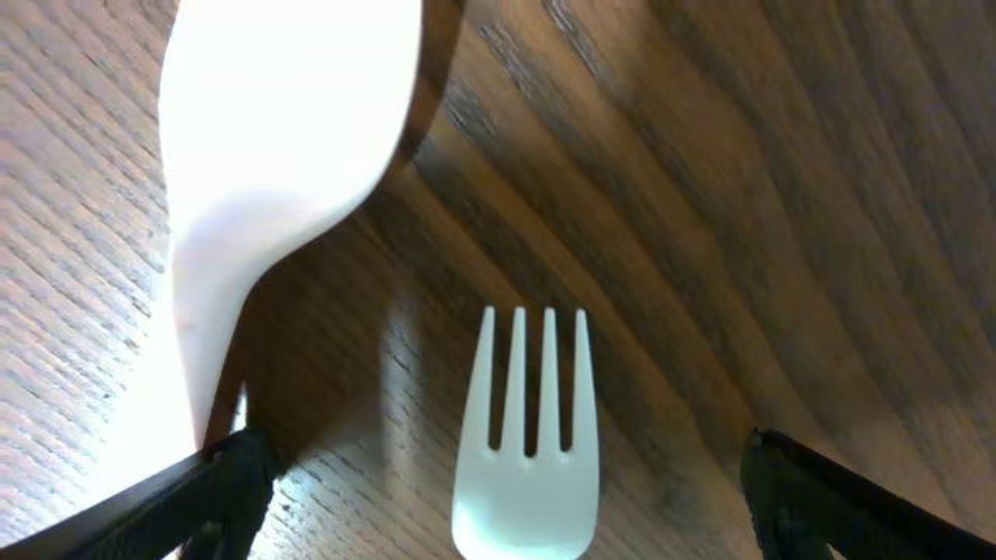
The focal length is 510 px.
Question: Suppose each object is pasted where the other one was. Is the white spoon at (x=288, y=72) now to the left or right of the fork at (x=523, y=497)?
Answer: Right.

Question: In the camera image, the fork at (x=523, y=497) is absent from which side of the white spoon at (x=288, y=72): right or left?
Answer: Left.

